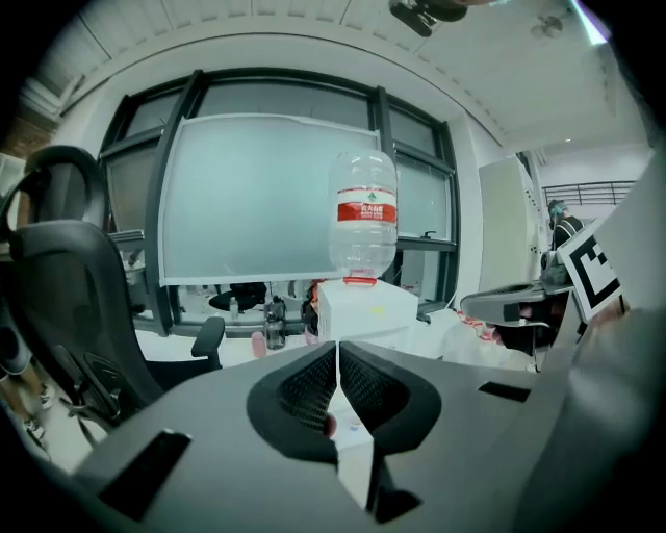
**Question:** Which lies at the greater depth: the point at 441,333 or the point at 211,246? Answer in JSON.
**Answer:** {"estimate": "point at 441,333"}

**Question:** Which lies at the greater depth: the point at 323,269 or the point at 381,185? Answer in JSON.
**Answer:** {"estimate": "point at 323,269"}

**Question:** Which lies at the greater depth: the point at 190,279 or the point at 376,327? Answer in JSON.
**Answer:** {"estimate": "point at 190,279"}

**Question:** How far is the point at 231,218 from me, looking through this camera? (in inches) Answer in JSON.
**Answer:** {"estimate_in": 34.0}

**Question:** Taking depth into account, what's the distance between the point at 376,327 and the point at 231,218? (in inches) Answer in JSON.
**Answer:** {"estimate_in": 39.3}

